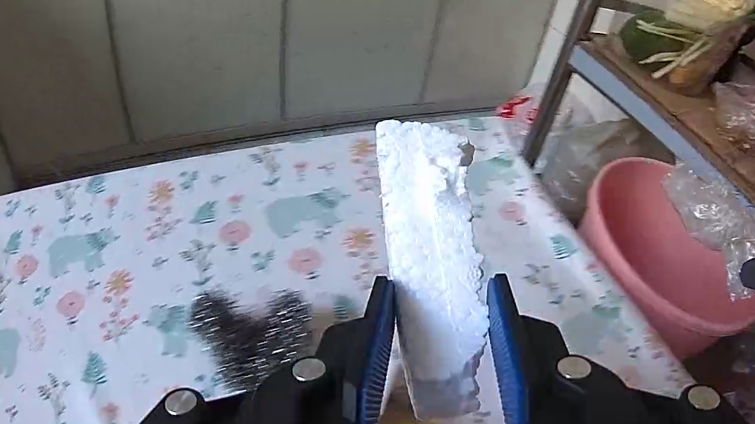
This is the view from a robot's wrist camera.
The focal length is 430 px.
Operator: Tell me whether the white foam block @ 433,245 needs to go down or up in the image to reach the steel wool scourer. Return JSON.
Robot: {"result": "down"}
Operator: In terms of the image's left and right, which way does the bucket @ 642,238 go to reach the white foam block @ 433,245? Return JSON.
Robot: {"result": "left"}
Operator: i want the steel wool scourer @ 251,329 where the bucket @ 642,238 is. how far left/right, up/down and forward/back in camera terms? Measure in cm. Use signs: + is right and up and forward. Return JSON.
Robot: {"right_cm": 35.8, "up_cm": 0.7, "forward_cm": 30.1}
